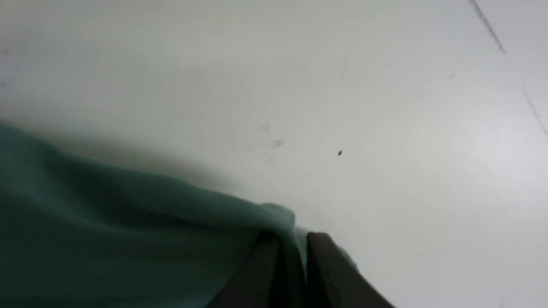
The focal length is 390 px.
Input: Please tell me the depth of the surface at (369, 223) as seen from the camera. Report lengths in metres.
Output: It's about 0.171 metres away.
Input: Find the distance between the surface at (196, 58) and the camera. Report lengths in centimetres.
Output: It's about 14.8 centimetres away.
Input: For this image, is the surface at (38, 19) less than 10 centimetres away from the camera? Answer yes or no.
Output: No.
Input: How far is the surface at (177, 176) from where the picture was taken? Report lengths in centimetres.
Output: Somewhere near 15.8 centimetres.
